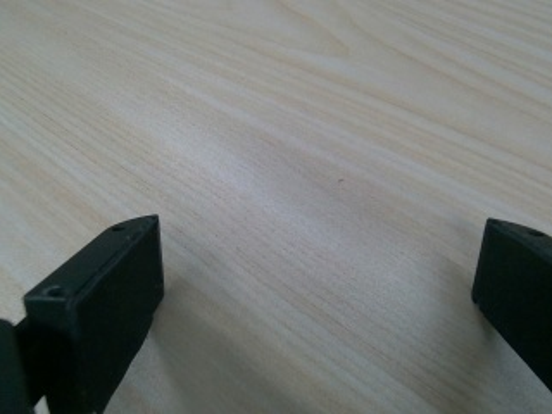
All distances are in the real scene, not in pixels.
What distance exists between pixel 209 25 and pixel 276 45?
0.101 feet

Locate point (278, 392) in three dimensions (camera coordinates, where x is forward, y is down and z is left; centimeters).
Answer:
(9.0, 4.5, -0.1)

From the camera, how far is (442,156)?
0.402 ft

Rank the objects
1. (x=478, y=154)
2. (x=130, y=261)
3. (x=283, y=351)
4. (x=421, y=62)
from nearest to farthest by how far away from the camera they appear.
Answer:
(x=130, y=261)
(x=283, y=351)
(x=478, y=154)
(x=421, y=62)

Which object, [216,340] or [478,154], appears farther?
[478,154]

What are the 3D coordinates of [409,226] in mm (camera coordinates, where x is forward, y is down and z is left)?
(110, 6, -40)

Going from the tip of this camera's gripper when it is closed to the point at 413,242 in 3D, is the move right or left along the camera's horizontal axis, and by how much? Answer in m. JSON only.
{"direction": "right", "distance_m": 0.030}

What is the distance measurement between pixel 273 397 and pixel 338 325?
0.079 ft

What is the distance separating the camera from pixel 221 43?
14.9 cm

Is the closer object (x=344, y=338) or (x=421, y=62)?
(x=344, y=338)

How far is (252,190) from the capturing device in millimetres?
117

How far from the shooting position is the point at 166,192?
11.7cm

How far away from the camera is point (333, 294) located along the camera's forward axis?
0.10 meters

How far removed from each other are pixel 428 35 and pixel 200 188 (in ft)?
0.37

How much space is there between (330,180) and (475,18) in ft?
0.34

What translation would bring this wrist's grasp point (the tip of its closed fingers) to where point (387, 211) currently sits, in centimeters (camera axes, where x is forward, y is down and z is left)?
(0.1, -0.7, -2.4)

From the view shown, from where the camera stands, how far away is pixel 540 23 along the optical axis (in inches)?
6.08

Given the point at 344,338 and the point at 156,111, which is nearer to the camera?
the point at 344,338

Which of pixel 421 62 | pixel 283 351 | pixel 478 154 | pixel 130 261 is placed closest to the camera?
pixel 130 261

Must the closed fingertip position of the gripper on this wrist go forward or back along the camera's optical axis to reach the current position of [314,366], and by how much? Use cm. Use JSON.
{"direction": "back", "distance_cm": 2.0}

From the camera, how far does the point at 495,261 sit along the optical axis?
8.2cm

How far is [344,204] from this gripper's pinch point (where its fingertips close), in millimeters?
14

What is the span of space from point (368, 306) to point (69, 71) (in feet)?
0.45

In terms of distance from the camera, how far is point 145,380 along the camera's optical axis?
9.2 centimetres

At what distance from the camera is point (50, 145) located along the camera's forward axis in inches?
4.96

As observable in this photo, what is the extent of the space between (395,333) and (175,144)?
0.293 ft

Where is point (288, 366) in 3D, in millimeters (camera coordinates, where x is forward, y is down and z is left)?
(93, 40, -3)
